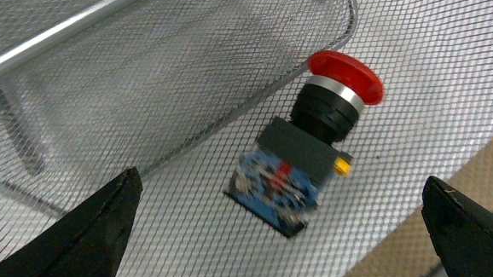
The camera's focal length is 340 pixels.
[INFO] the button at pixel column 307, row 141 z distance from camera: 0.130 metres
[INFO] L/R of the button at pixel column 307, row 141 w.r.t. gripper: right
